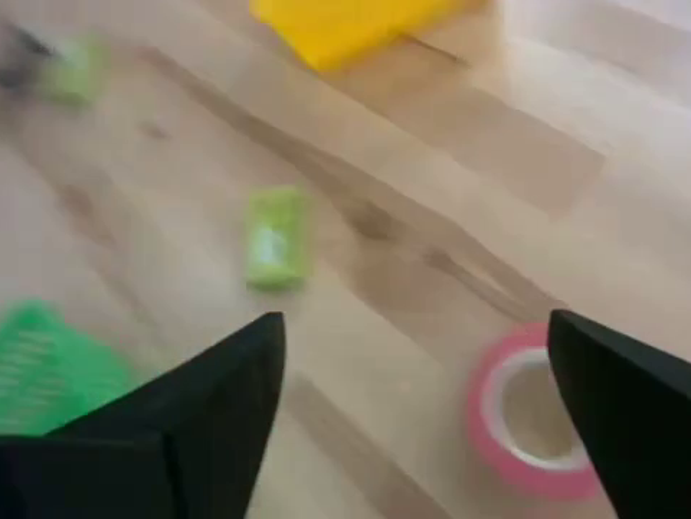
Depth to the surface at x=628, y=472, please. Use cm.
7.6 cm
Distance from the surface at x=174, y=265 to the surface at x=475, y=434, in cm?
19.3 cm
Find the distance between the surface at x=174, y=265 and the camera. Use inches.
11.2 in
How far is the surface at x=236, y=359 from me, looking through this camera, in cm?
8.1 cm
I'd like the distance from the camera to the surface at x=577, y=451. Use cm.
19.2 cm
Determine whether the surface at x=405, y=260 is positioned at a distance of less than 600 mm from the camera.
Yes
